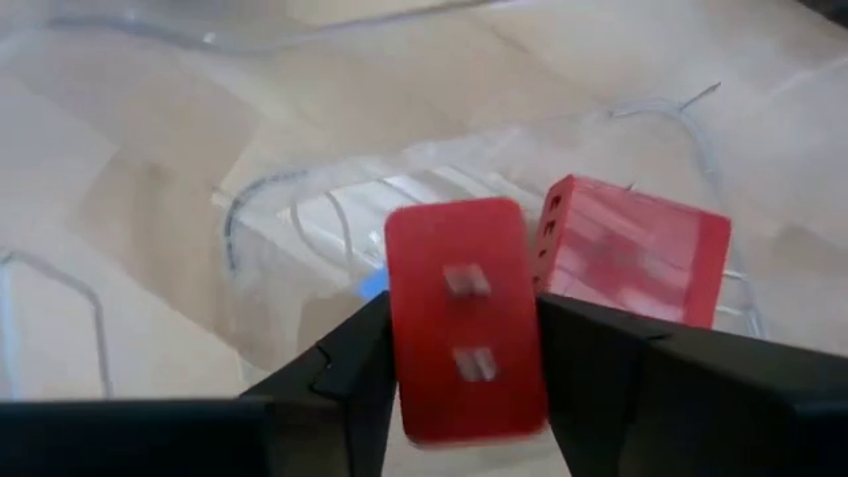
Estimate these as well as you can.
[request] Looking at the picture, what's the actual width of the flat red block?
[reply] 2.7 cm
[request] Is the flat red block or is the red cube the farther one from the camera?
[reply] the red cube
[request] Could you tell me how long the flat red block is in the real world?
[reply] 4.5 cm
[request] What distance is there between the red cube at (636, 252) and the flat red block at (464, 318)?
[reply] 7.9 cm
